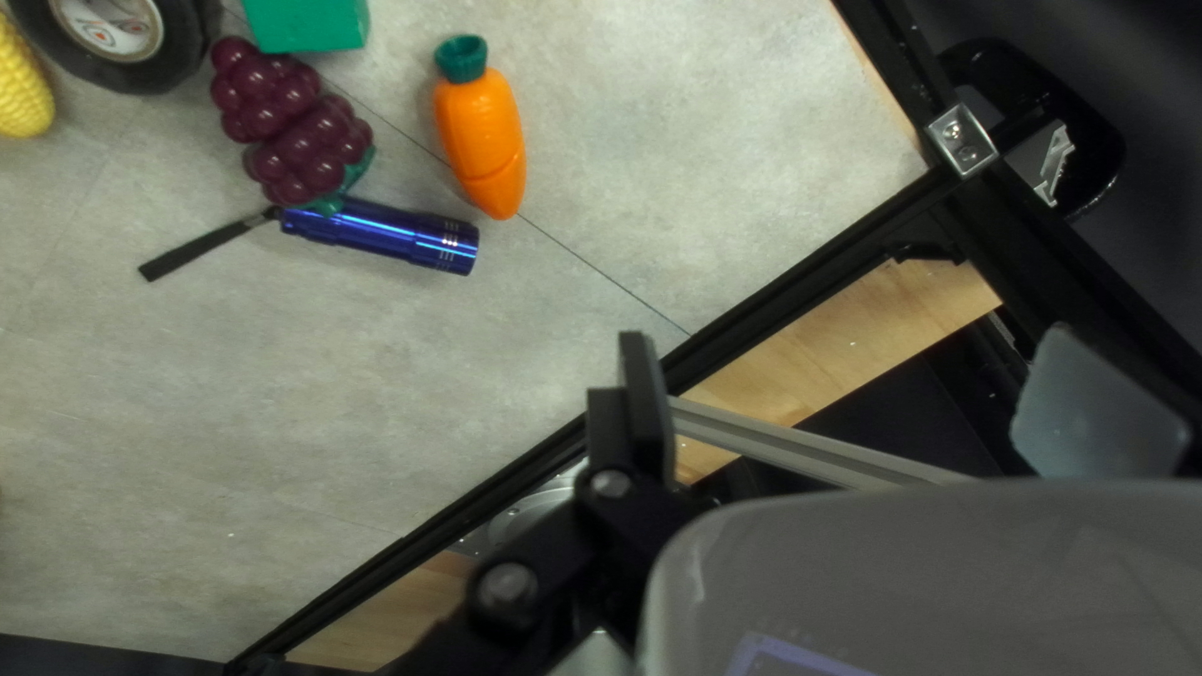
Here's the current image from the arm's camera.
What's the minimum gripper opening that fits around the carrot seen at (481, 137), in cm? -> 3.3
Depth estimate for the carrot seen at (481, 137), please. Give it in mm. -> 271
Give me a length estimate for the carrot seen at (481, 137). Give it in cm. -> 7.9
